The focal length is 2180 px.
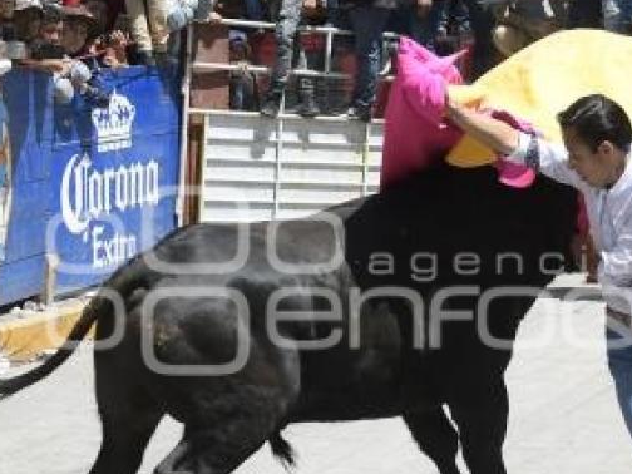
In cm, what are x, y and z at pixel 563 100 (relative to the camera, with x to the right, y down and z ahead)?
(90, -50, 790)

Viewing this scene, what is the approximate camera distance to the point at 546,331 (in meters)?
12.4

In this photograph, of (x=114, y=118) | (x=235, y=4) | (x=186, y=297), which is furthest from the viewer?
(x=235, y=4)

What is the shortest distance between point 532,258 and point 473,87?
0.68m

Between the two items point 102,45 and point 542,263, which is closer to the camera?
point 542,263

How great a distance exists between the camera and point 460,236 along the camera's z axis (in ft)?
25.8

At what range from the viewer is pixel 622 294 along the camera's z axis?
7.31m

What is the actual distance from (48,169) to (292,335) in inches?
200

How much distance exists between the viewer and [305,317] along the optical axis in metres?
7.46

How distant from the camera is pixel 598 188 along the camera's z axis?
7297 mm

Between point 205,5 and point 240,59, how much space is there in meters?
0.79

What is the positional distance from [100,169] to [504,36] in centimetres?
272

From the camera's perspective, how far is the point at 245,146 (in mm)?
13861

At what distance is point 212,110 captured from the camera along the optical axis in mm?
13819

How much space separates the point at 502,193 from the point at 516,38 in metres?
5.87

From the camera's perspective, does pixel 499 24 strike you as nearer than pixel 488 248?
No

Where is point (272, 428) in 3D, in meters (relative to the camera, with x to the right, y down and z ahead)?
(-0.15, 0.64, 7.32)

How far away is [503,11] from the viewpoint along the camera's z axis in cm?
1374

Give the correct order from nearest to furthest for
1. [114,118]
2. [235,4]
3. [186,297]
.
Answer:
1. [186,297]
2. [114,118]
3. [235,4]

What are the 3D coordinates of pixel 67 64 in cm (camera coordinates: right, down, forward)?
(-140, -97, 1231)

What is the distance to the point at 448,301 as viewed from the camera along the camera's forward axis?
7.83m

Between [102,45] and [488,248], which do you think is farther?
[102,45]

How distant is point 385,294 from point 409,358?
258 millimetres
